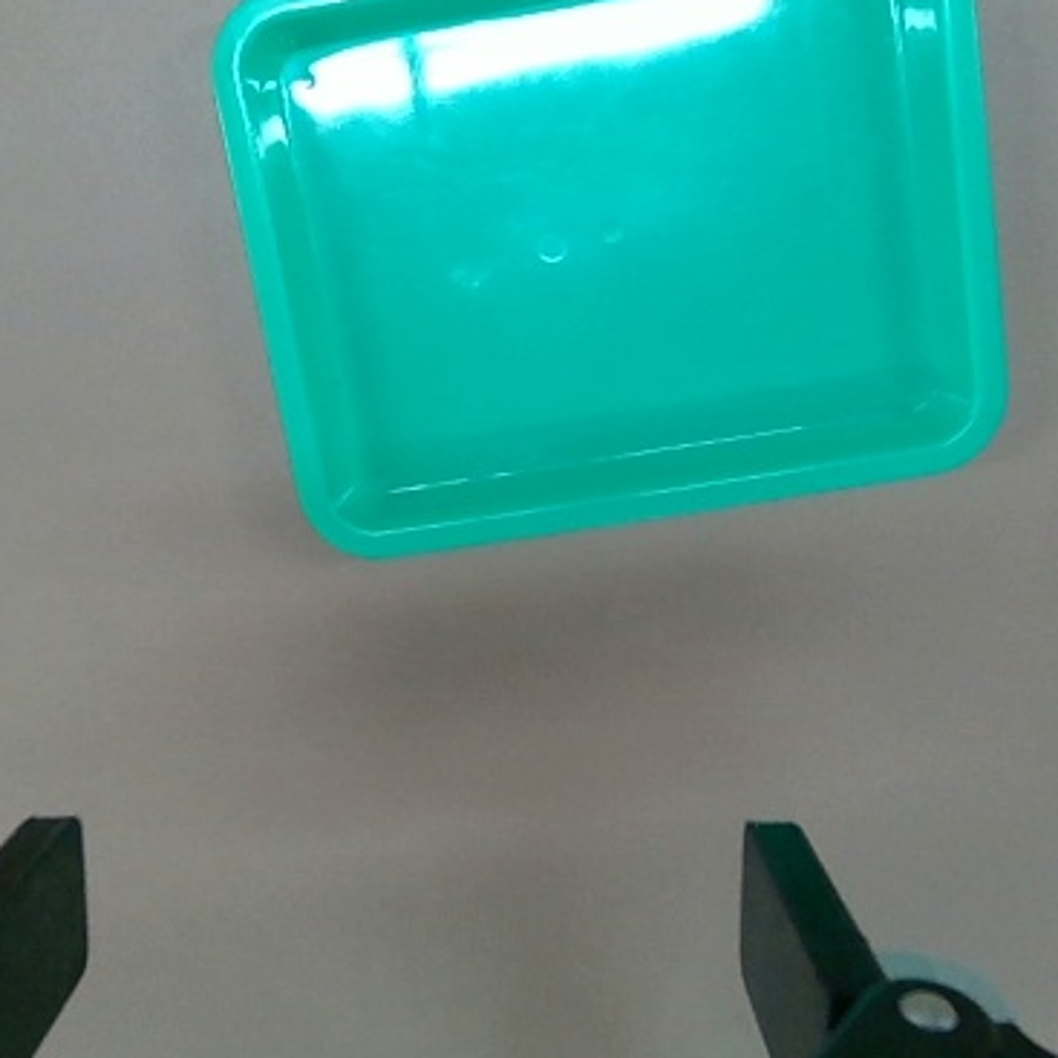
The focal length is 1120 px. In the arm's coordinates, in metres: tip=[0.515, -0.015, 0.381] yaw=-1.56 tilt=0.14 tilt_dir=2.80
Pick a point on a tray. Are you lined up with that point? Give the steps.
Tray: at (615, 209)
Going straight down, the gripper lands at: (505, 375)
Offset right in the image ≈ 0.054 m
Offset up in the image ≈ 0.079 m
Image right, in the arm's axes = (cos(yaw), sin(yaw)) = (cos(-1.56), sin(-1.56)) = (0.011, -1.000)
Image up, in the arm's axes = (-sin(yaw), cos(yaw)) = (1.000, 0.011)
Move = offset right × image right + offset up × image up = 0.054 × (0.011, -1.000) + 0.079 × (1.000, 0.011) = (0.080, -0.053) m
Target = tip + move = (0.515, -0.015) + (0.080, -0.053) = (0.595, -0.068) m
Length of the move = √(0.080² + (-0.053)²) = 0.096 m
Lined up (within 0.02 m)? 0.096 ≥ 0.02, so no
